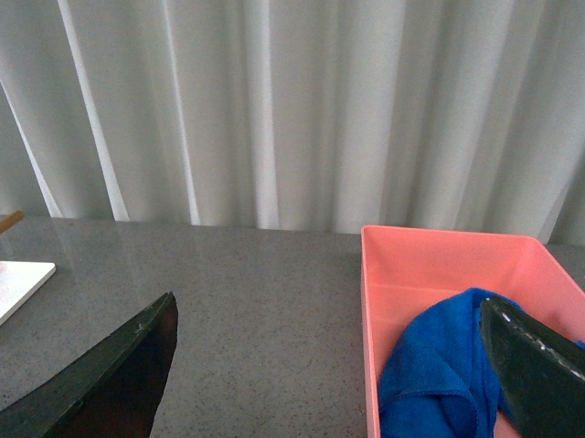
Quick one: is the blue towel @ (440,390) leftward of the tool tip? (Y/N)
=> N
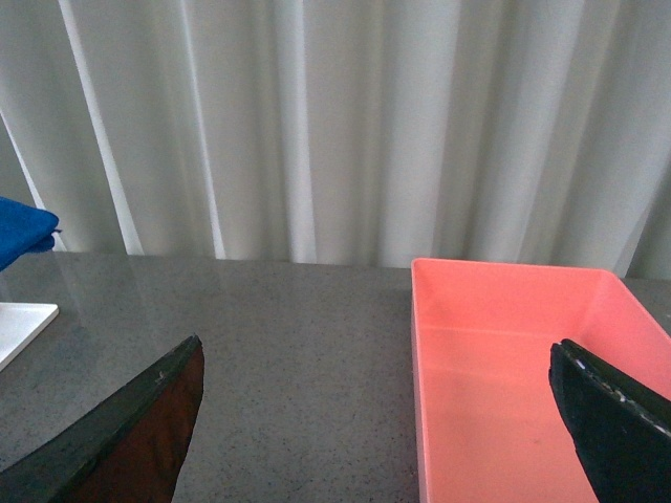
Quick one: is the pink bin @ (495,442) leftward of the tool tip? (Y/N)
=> N
